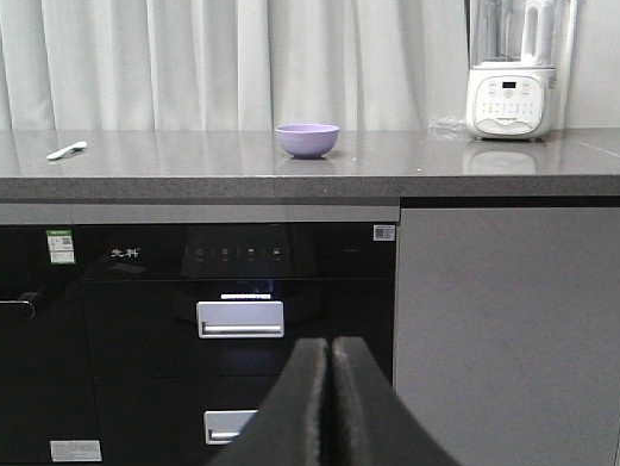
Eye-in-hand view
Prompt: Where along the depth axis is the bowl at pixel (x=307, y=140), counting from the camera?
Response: approx. 116.0 cm

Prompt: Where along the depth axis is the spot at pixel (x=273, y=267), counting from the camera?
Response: approx. 110.7 cm

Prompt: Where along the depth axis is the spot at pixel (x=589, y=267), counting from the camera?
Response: approx. 108.2 cm

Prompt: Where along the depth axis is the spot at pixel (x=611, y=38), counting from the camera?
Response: approx. 155.3 cm

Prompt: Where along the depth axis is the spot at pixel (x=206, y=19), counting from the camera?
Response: approx. 156.5 cm

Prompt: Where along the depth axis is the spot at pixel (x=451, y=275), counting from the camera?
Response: approx. 109.8 cm

